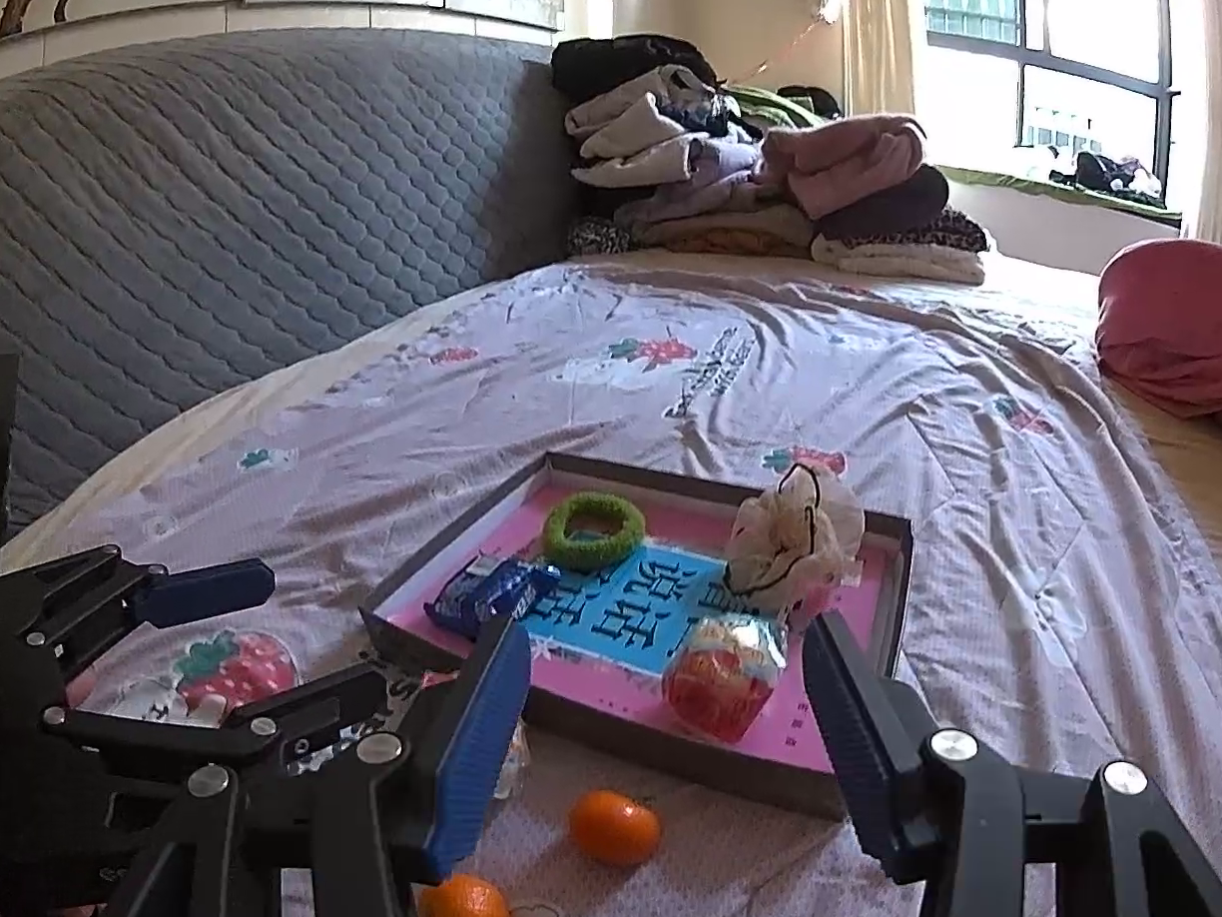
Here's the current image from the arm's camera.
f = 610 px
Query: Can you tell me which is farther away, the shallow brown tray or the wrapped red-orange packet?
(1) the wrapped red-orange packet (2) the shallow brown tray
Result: 2
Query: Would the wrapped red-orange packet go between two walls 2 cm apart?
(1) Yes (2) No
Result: 2
